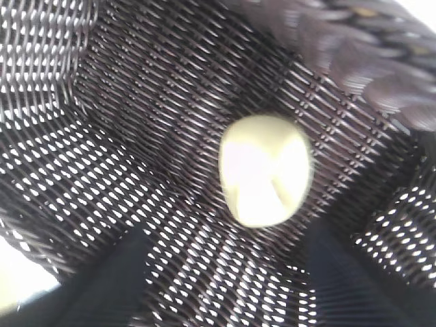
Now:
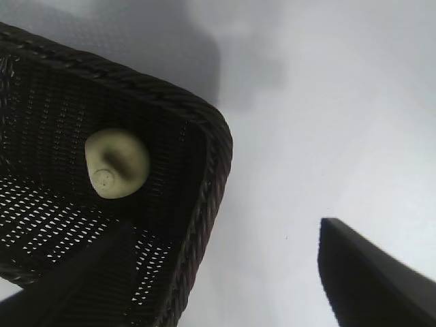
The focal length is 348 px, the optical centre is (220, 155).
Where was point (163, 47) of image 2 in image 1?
out of view
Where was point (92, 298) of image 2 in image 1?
on the gripper
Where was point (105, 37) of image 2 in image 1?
out of view
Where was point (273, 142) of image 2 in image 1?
out of view
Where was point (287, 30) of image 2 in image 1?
out of view
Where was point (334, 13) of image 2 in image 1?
out of view
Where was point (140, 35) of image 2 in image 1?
out of view
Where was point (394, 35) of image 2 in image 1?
out of view
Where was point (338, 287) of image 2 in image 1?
on the gripper
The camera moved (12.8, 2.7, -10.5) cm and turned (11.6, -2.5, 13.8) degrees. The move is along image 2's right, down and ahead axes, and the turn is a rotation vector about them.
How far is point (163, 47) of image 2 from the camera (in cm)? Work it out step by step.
In image 1: out of view, so can't triangulate
Estimated depth ≈ 30.2 cm
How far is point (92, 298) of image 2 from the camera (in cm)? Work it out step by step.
In image 1: it moves with the camera, so can't triangulate
Estimated depth ≈ 8.7 cm
